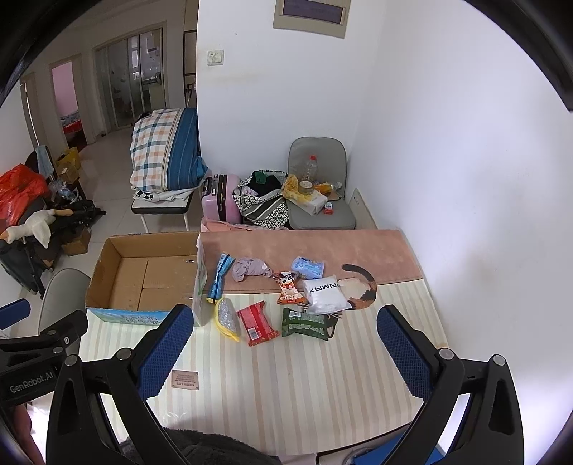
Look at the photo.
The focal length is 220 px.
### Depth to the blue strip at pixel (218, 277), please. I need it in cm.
63.2

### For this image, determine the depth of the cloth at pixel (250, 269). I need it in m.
0.656

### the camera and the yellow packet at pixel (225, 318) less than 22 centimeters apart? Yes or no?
No.

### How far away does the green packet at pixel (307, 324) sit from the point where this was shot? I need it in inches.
21.7

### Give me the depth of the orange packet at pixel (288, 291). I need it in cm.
62.9

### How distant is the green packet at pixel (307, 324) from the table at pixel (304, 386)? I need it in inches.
6.7

